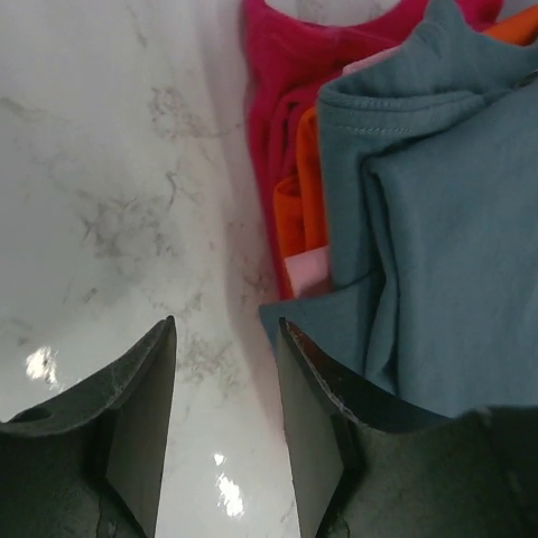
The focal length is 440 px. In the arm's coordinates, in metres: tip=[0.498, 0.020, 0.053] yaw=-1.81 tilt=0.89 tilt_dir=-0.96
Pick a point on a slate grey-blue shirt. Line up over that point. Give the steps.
Slate grey-blue shirt: at (457, 224)
Spot straight below the gripper: (164, 304)
Error right in the picture ≈ 0.075 m
Error up in the picture ≈ 0.034 m
Picture right, in the arm's axes = (cos(yaw), sin(yaw)) = (cos(-1.81), sin(-1.81)) = (-0.237, -0.972)
Picture up, in the arm's axes = (-sin(yaw), cos(yaw)) = (0.972, -0.237)
Move = error right * picture right + error up * picture up = 0.075 * (-0.237, -0.972) + 0.034 * (0.972, -0.237) = (0.015, -0.081) m
Target = tip + move = (0.498, 0.020) + (0.015, -0.081) = (0.513, -0.061) m
Length of the move = sqrt(0.015^2 + (-0.081)^2) = 0.082 m
Lined up already (within 0.02 m)? 0.082 >= 0.02, so no
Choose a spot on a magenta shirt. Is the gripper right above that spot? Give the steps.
Magenta shirt: at (287, 67)
Spot straight below the gripper: (164, 304)
Error right in the picture ≈ 0.038 m
Error up in the picture ≈ 0.089 m
Picture right, in the arm's axes = (cos(yaw), sin(yaw)) = (cos(-1.81), sin(-1.81)) = (-0.237, -0.972)
Picture up, in the arm's axes = (-sin(yaw), cos(yaw)) = (0.972, -0.237)
Move = error right * picture right + error up * picture up = 0.038 * (-0.237, -0.972) + 0.089 * (0.972, -0.237) = (0.078, -0.058) m
Target = tip + move = (0.498, 0.020) + (0.078, -0.058) = (0.576, -0.038) m
Length of the move = sqrt(0.078^2 + (-0.058)^2) = 0.097 m
Lined up (within 0.02 m)? 0.097 >= 0.02, so no
